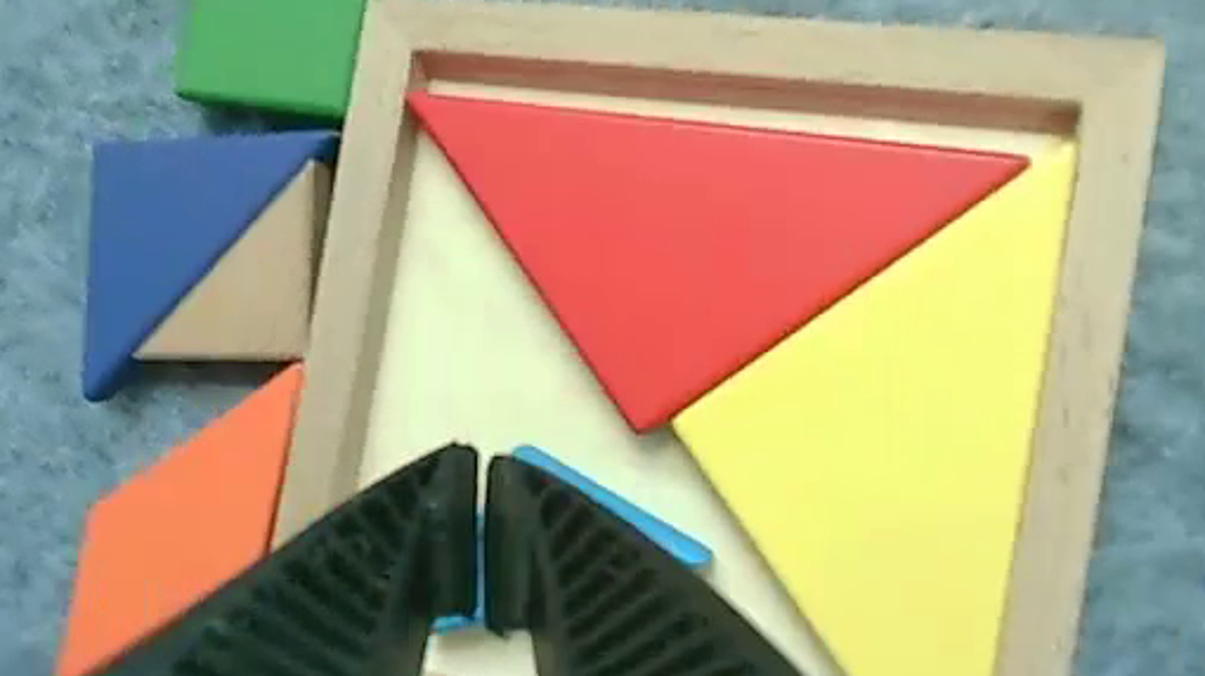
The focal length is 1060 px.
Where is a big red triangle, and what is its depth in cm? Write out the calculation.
Position in the image: (686, 232)
Edges: (692, 401), (721, 124)
Size in pixels = √((721 − 692)² + (401 − 124)²) = 279 px
True size ≈ 4.1 cm
Depth = focal length × true size ÷ size in pixels = 1060 × 4.1 ÷ 279 = 15.6 cm
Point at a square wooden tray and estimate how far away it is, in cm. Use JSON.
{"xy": [1118, 301], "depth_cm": 14.2}
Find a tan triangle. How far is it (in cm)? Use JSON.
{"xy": [239, 301], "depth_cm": 18.1}
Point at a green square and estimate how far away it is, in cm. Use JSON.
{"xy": [289, 10], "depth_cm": 18.1}
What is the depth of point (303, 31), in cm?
18.0
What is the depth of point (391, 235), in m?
0.18
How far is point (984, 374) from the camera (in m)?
0.14
